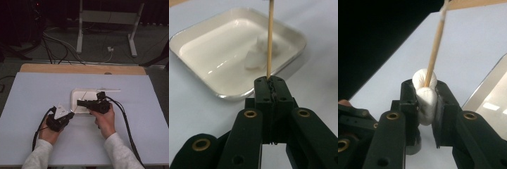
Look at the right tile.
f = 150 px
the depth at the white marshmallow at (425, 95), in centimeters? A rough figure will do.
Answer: 9
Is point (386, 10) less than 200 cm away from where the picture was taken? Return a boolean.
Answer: True
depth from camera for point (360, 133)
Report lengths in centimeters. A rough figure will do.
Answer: 15
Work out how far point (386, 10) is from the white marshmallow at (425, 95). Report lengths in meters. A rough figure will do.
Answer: 1.04
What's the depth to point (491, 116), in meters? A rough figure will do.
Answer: 0.19
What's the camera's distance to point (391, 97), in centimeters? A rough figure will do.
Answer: 34
